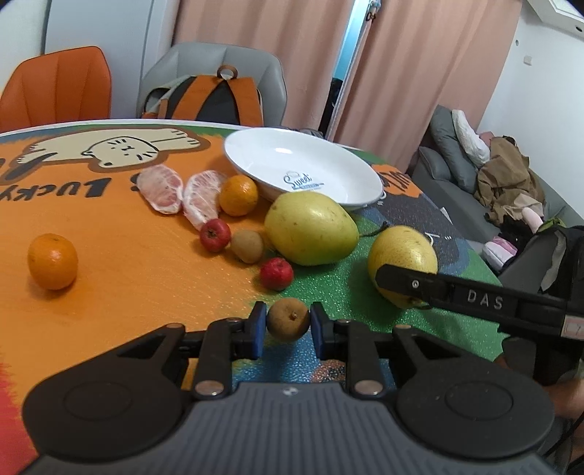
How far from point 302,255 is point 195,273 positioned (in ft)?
0.277

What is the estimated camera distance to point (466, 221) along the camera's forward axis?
57.00 inches

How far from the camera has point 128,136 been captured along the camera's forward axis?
0.354m

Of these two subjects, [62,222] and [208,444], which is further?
[62,222]

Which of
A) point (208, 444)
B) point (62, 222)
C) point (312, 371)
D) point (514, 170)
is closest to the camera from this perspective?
point (208, 444)

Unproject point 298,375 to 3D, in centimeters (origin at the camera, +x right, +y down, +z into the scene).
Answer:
(0.6, 8.3, 16.0)

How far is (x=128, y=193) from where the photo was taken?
9.87 inches

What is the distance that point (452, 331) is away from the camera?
219 mm

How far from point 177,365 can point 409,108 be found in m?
2.042

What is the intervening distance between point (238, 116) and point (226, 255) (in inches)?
22.53

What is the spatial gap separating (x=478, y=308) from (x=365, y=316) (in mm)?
108

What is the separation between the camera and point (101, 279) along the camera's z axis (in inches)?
6.56

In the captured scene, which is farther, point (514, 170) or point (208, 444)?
point (514, 170)

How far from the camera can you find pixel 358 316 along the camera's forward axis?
20.9cm

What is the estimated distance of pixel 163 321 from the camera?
0.161m

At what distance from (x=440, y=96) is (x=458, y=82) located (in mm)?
236

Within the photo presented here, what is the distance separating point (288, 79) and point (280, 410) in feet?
5.374

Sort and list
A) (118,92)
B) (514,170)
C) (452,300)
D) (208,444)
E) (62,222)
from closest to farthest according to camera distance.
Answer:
(208,444) → (452,300) → (62,222) → (118,92) → (514,170)

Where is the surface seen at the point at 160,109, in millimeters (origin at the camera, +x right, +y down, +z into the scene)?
(-345, -362, 605)

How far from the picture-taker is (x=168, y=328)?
92 millimetres

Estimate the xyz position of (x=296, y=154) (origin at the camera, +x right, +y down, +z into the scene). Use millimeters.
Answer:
(11, -134, 391)

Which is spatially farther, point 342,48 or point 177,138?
point 342,48

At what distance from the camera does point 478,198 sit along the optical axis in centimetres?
164.6
